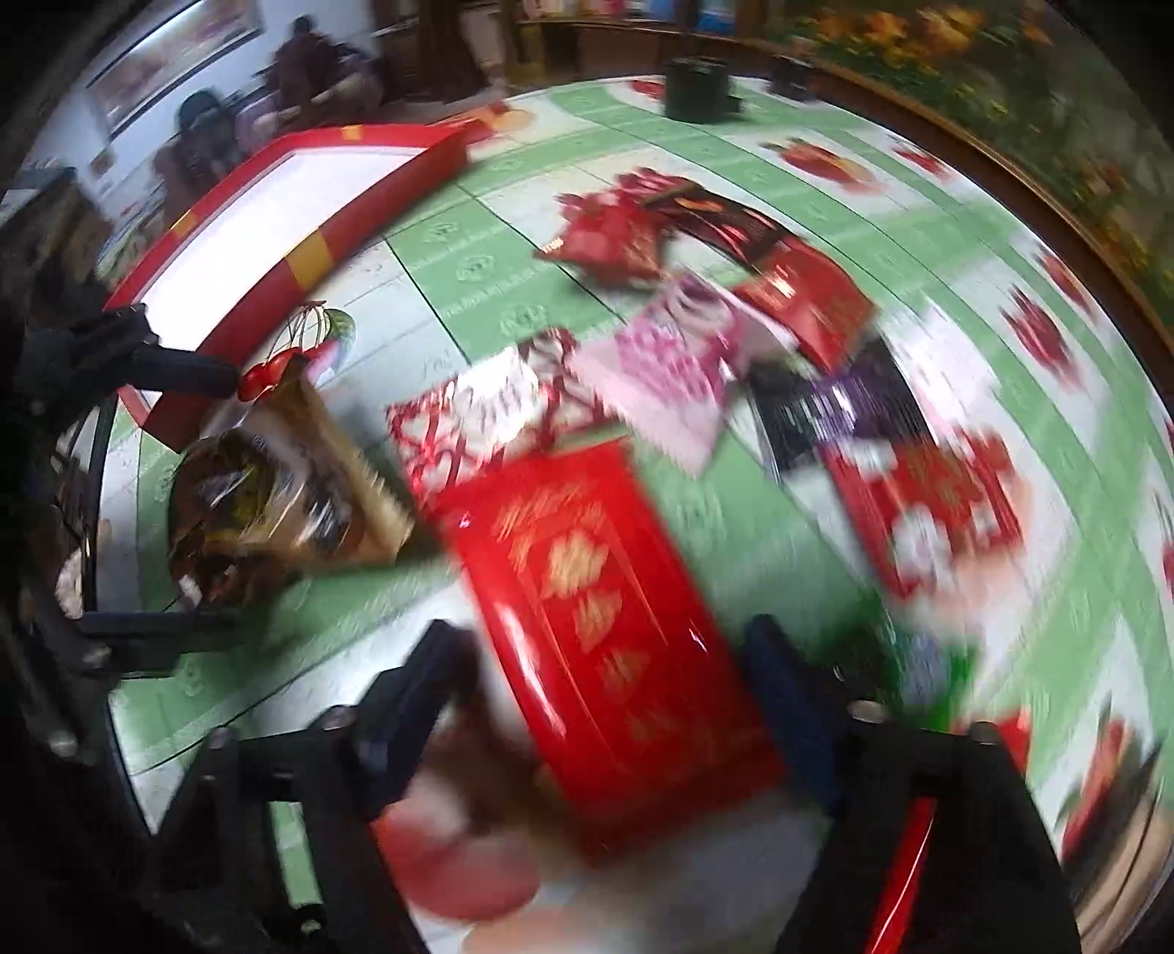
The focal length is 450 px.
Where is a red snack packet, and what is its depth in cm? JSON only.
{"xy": [642, 717], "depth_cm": 10.7}
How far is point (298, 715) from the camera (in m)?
0.115
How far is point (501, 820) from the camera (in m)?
0.104
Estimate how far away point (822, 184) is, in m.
0.231
